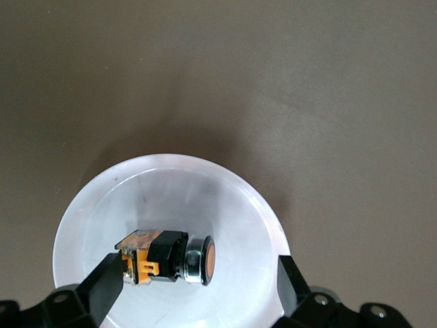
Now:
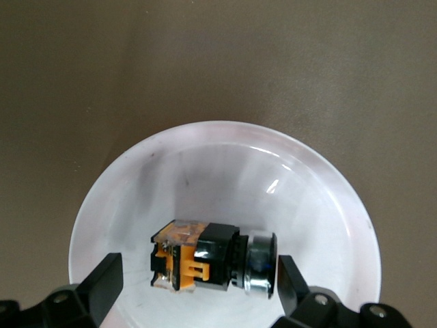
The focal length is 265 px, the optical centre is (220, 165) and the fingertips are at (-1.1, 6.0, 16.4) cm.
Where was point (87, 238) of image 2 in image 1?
[67, 245]
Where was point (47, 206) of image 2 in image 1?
[33, 221]
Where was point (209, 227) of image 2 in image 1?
[162, 234]
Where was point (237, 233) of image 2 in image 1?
[185, 237]
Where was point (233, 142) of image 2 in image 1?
[178, 167]
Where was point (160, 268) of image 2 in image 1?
[124, 268]
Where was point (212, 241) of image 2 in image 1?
[160, 245]
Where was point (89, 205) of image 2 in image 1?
[67, 221]
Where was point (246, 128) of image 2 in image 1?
[187, 159]
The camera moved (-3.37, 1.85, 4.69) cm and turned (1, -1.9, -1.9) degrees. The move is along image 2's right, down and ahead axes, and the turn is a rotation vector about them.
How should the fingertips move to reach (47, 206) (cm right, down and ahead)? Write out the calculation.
Match in image 1: (33, 221)
Lens distortion: small
Without the rotation = (33, 221) rotated by (-1, 1.9, 1.9) degrees = (43, 219)
Disparity in y = 219 - 206 = 13 px
Pixels from centre = 219 - 165 = 54 px
Depth = (focal length × move down - pixels from centre × move ahead) / disparity = (265 × 1.85 - 54 × 4.69) / 13 = (490.25 - 253.26) / 13 = 236.99 / 13 = 18.2 cm
Right of the camera = (x - centre x) × depth / focal length = (47 - 220) × 18.2 / 265 = -11.9 cm
Down from the camera = (y - centre y) × depth / focal length = (206 - 165) × 18.2 / 265 = 2.8 cm
From the fingertips = (right, down, depth) - fingertips = (-11.9, 2.8, 18.2) - (-1.1, 6.0, 16.4) = (-10.8, -3.2, 1.8) cm
Between the fingers? no
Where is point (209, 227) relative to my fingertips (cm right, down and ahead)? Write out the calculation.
Match in image 1: (162, 234)
Lens distortion: small
Without the rotation = (162, 234) rotated by (-1, 1.9, 1.9) degrees = (169, 237)
Disparity in x = 169 - 209 = -40 px
Pixels from centre = 169 - 220 = -51 px
Depth = (focal length × move right - pixels from centre × move ahead) / disparity = (265 × (-3.37) - (-51) × 4.69) / (-40) = (-893.05 - (-239.19)) / (-40) = -653.86 / (-40) = 16.3 cm
Right of the camera = (x - centre x) × depth / focal length = (209 - 220) × 16.3 / 265 = -0.7 cm
Down from the camera = (y - centre y) × depth / focal length = (227 - 165) × 16.3 / 265 = 3.8 cm
From the fingertips = (right, down, depth) - fingertips = (-0.7, 3.8, 16.3) - (-1.1, 6.0, 16.4) = (0.4, -2.2, -0.1) cm
Between the fingers? no
